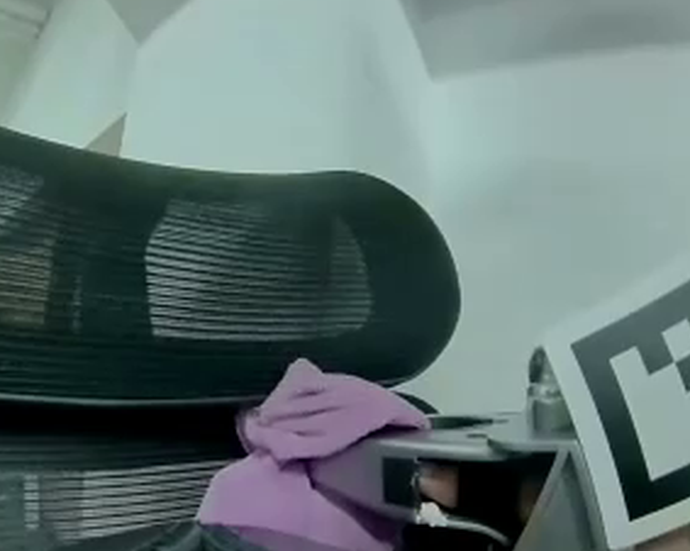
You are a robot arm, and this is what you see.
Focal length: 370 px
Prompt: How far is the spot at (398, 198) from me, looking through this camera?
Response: Maybe 0.240 m.

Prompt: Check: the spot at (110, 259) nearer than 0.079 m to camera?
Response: no

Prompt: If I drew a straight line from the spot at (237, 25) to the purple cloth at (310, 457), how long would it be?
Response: It's about 0.461 m.

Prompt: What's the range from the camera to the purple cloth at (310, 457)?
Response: Depth: 0.142 m.

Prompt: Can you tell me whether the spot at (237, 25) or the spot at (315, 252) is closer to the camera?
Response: Pretty sure it's the spot at (315, 252).

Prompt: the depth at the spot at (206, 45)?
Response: Maybe 0.428 m.

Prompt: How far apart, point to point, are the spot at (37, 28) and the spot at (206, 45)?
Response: About 2.430 m.

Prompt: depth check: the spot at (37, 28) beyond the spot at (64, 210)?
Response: yes

